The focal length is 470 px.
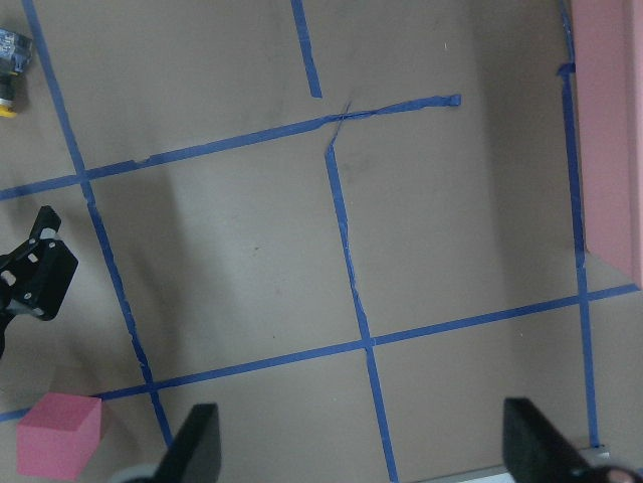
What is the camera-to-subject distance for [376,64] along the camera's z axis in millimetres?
440

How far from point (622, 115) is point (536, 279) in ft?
0.60

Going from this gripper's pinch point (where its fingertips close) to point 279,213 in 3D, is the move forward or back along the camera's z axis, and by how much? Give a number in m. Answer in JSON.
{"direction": "forward", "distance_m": 0.312}

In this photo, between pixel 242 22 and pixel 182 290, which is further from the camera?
pixel 182 290

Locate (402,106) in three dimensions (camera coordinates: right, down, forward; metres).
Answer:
(0.077, -0.132, 0.450)

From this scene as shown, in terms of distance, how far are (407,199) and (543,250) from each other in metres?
0.15

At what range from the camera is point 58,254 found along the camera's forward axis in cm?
36.8

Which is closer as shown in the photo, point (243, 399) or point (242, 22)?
point (242, 22)

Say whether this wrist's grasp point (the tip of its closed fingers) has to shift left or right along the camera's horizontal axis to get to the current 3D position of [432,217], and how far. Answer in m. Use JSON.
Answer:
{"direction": "right", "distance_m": 0.100}

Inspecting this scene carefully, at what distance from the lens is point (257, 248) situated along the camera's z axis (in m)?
0.48

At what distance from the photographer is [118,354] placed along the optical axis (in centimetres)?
50.6

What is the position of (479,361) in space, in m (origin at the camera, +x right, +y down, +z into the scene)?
(0.173, 0.131, 0.515)

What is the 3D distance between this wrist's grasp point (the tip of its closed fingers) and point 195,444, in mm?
60

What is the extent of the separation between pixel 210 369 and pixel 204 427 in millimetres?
403

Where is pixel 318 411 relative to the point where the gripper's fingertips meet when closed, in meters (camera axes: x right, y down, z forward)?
(-0.016, 0.131, 0.366)

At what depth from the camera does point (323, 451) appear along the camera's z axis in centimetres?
53.9

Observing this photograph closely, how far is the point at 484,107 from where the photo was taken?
0.45m

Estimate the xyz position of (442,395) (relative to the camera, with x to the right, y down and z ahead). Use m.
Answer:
(0.135, 0.171, 0.524)

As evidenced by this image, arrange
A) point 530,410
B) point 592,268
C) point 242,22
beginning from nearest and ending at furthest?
1. point 530,410
2. point 242,22
3. point 592,268

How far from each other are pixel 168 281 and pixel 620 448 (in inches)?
21.73

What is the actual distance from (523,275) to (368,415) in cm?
23.0

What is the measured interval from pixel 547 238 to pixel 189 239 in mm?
369

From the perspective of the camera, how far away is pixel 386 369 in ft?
1.69

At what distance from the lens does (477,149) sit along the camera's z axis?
0.46 metres

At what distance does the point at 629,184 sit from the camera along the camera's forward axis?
387mm

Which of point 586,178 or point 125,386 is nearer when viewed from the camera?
point 586,178

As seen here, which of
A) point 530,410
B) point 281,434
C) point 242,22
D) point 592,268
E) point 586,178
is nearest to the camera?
point 530,410
